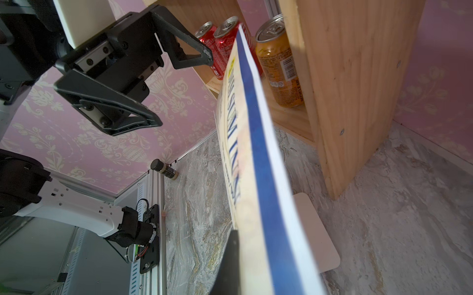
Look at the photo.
Q1. Aligning with the gold can at pixel (273, 48). Lateral correction? Vertical correction in metres?
A1. 0.044 to the right; 0.096 up

Q2. What's the along-axis gap between the gripper tips and the gold can at pixel (273, 48) in metres?
A2. 0.175

